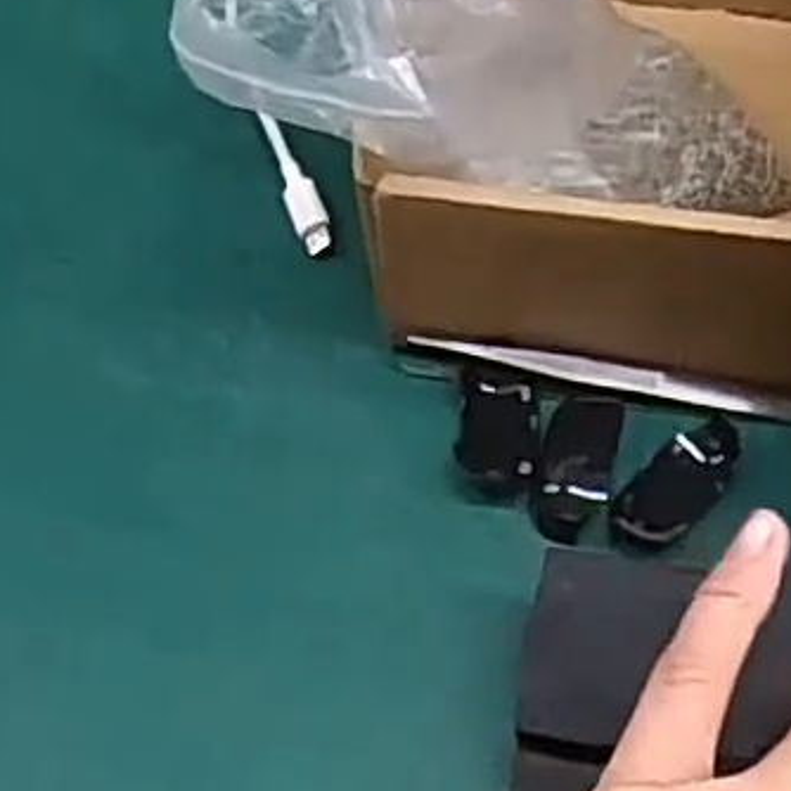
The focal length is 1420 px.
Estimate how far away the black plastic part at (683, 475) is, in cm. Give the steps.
Edges: (734, 425), (623, 544)
Actual size ≈ 4.3 cm
Size in the image = √((734 − 623)² + (544 − 425)²) = 163 px
Depth = focal length × actual size / size in the image = 1420 × 4.3 / 163 = 37.5 cm
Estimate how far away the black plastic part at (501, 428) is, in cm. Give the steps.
Edges: (495, 376), (495, 499)
Actual size ≈ 3.3 cm
Size in the image = 499 − 376 = 123 px
Depth = focal length × actual size / size in the image = 1420 × 3.3 / 123 = 38.1 cm
